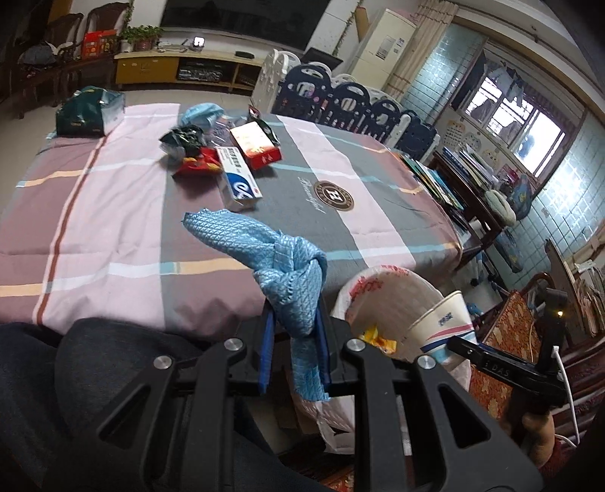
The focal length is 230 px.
Which lies at the greater depth: the surface at column 305, row 383 or the surface at column 392, row 65?
Answer:
the surface at column 392, row 65
Length of the straight line joining the surface at column 333, row 112 and the surface at column 478, row 305? (Unit: m)
Answer:
roughly 1.82 m
closest to cam between the surface at column 123, row 208 and the surface at column 358, row 129?
Answer:
the surface at column 123, row 208
Quick one: depth of the surface at column 478, row 305? (Unit: m)
Answer:
roughly 1.25 m
How far are the surface at column 141, row 241 and the surface at column 123, row 208 from each other? (Unit: m)
Answer:
roughly 0.06 m
